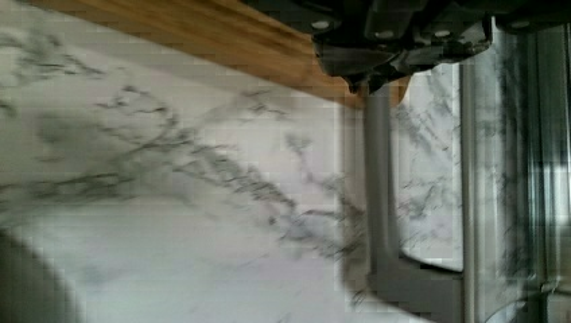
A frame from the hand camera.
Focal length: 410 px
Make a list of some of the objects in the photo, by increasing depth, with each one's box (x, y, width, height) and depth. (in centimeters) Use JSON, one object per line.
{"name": "gray round object", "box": [0, 230, 81, 93], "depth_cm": 18.1}
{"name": "wooden board", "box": [31, 0, 331, 108], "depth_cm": 22.3}

